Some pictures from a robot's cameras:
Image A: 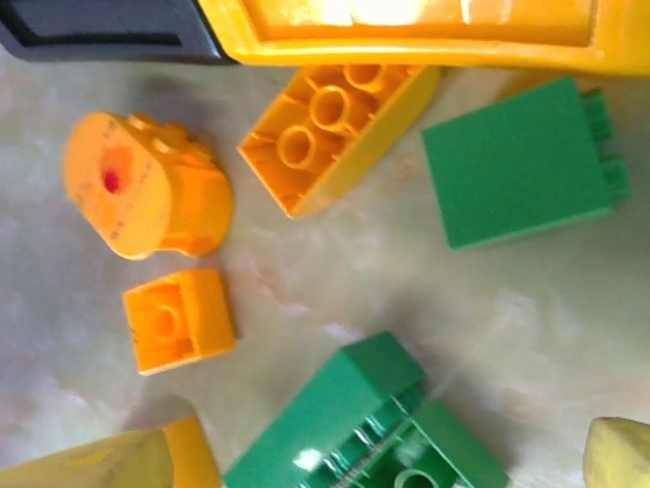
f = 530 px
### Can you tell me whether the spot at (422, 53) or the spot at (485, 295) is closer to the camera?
spot at (422, 53)

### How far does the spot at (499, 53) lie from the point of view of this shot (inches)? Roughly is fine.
5

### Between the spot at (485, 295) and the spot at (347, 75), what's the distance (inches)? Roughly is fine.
3

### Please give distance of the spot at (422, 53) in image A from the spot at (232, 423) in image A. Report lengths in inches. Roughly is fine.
6

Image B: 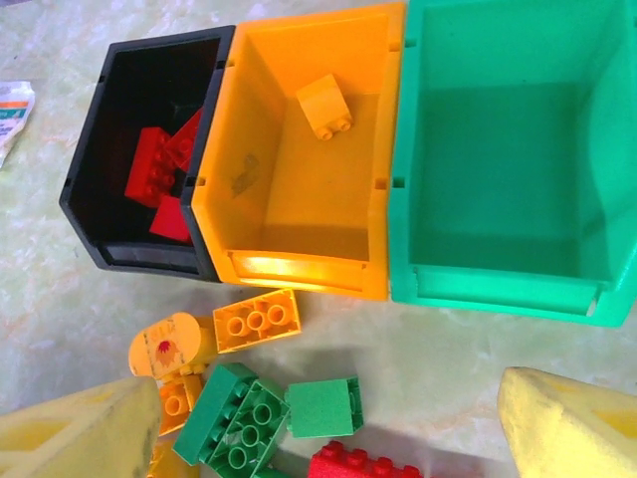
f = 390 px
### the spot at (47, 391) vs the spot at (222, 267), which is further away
spot at (47, 391)

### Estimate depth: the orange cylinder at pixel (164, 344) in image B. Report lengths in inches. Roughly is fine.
11

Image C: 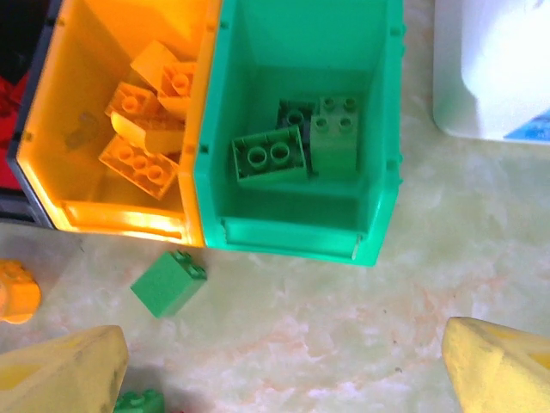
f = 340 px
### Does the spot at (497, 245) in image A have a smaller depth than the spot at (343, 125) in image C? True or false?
true

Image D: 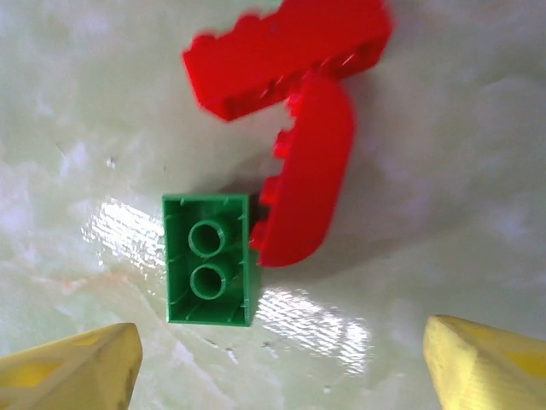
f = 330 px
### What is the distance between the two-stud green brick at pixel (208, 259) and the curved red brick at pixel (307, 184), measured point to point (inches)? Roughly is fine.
2

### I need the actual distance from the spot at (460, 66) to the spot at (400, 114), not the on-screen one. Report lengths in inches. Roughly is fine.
1

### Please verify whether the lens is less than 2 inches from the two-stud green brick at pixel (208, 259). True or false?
false

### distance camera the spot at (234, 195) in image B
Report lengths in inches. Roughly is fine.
11

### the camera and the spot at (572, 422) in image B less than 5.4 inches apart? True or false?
true

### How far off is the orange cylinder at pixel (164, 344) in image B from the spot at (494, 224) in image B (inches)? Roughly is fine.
10

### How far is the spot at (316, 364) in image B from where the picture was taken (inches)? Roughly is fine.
11

